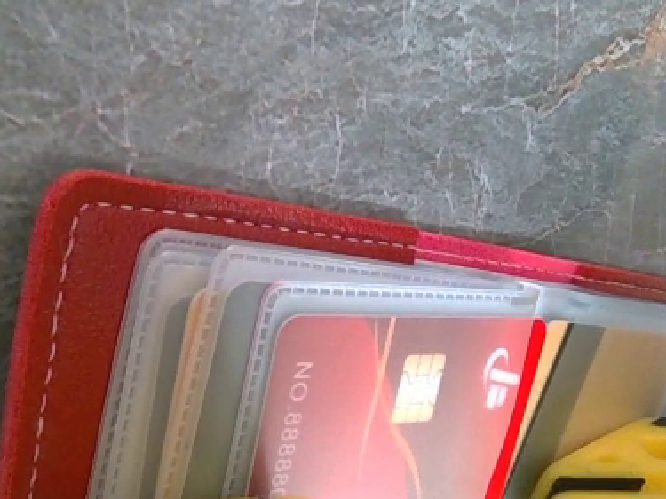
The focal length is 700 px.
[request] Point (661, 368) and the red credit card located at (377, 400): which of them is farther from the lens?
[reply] point (661, 368)
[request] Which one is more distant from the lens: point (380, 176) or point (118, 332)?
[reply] point (380, 176)
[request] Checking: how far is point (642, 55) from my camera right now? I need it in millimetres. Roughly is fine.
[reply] 134 mm
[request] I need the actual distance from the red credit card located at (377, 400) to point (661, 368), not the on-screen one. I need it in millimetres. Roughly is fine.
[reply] 88 mm
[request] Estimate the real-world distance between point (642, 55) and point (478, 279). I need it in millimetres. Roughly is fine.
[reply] 56 mm
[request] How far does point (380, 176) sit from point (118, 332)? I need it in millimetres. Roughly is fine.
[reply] 45 mm
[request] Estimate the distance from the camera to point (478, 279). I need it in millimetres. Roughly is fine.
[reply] 113 mm
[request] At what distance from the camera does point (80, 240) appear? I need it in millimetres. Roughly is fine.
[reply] 74 mm
